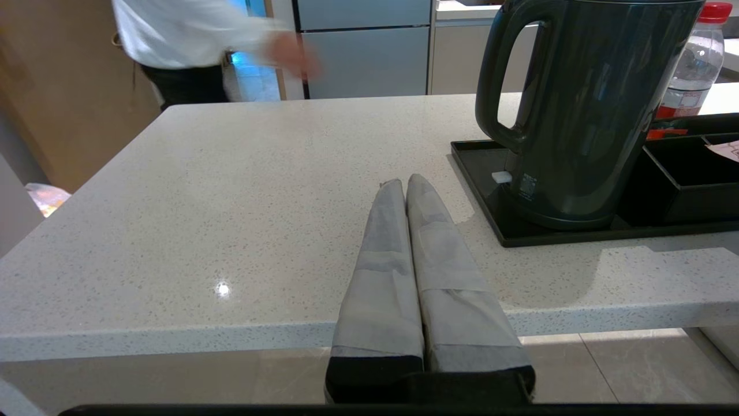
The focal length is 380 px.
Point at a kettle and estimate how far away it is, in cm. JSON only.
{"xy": [583, 104], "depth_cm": 37.4}
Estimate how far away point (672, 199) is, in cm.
42.1
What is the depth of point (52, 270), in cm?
41.0
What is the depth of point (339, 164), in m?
0.59
